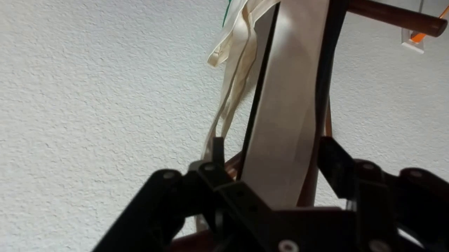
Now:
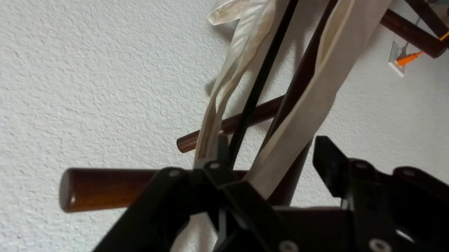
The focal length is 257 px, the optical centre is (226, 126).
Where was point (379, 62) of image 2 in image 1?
[391, 45]
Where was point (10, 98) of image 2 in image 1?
[48, 185]
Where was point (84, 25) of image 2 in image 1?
[95, 103]
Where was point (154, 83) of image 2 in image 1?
[166, 136]
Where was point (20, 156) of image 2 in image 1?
[64, 235]
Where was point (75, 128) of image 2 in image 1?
[106, 197]
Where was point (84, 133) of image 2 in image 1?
[114, 199]
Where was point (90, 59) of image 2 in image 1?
[106, 131]
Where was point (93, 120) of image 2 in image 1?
[119, 186]
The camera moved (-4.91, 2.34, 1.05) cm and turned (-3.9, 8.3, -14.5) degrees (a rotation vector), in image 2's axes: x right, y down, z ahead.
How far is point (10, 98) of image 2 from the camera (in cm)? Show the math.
In image 1: (48, 185)
Lens distortion: small
With the camera's turn undone = (48, 185) rotated by (3.9, -8.3, 14.5) degrees = (-20, 117)
Shift in x = -20 - 10 = -30 px
Pixels from centre = -20 - 226 = -246 px
Depth = (focal length * move right - pixels from centre * move ahead) / shift = (257 * (-4.91) - (-246) * 1.05) / (-30) = (-1261.87 - (-258.3)) / (-30) = -1003.57 / (-30) = 33.5 cm
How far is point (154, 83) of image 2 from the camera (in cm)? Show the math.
In image 1: (166, 136)
Lens distortion: small
With the camera's turn undone = (166, 136) rotated by (3.9, -8.3, 14.5) degrees = (127, 98)
Shift in x = 127 - 154 = -27 px
Pixels from centre = 127 - 226 = -99 px
Depth = (focal length * move right - pixels from centre * move ahead) / shift = (257 * (-4.91) - (-99) * 1.05) / (-27) = (-1261.87 - (-103.95)) / (-27) = -1157.92 / (-27) = 42.9 cm
